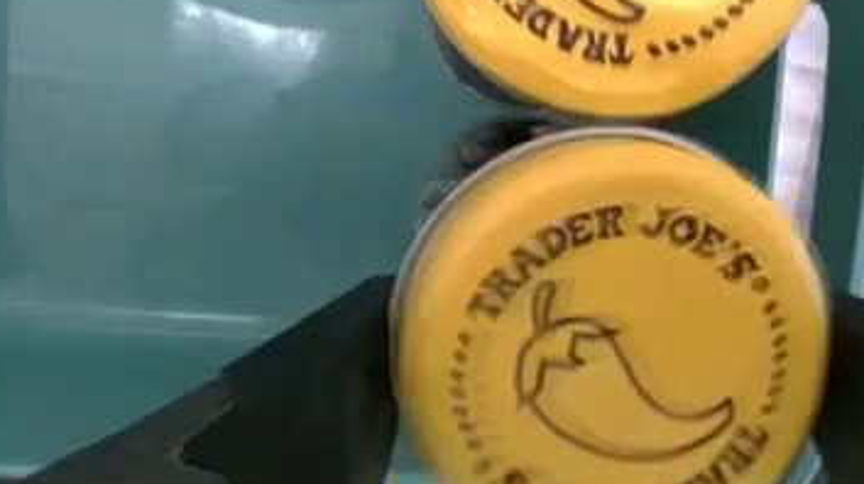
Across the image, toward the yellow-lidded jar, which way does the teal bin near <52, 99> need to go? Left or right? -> right
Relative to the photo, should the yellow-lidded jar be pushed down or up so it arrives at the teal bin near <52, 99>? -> up
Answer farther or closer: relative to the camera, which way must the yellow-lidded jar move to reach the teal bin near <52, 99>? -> farther
